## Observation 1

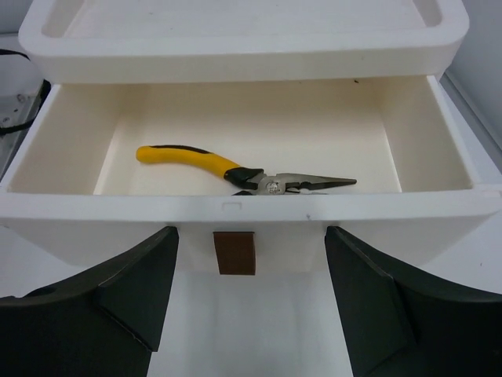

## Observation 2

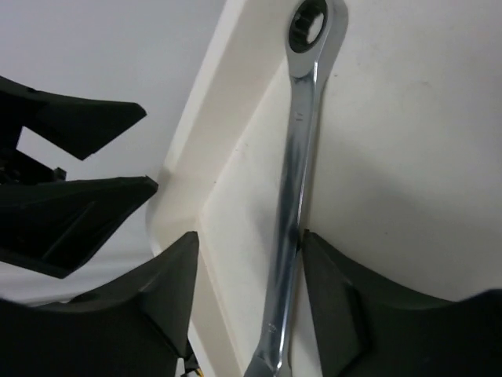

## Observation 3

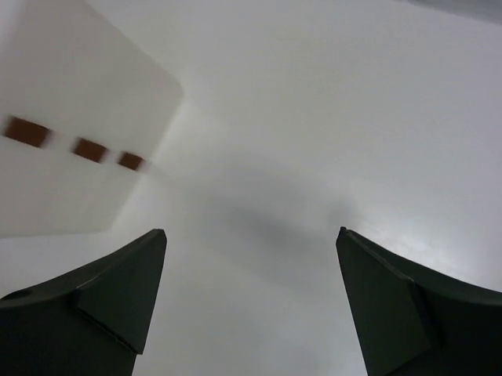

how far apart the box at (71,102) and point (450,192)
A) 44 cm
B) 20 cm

A

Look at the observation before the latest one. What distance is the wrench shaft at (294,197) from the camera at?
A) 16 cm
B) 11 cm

A

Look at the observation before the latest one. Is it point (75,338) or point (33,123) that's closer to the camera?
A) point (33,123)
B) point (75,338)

B

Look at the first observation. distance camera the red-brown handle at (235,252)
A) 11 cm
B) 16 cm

B

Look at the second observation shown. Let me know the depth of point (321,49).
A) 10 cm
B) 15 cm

B

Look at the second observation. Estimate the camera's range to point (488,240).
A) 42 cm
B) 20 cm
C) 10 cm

C

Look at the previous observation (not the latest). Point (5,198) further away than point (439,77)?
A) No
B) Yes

B

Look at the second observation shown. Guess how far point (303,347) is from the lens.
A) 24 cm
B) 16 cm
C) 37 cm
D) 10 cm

B

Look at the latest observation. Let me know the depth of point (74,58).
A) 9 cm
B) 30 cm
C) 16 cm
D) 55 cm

B

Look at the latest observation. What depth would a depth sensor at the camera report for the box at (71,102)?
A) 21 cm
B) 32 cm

B

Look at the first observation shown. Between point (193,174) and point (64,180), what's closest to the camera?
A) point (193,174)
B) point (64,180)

B

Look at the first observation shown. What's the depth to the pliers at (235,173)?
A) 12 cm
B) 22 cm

B

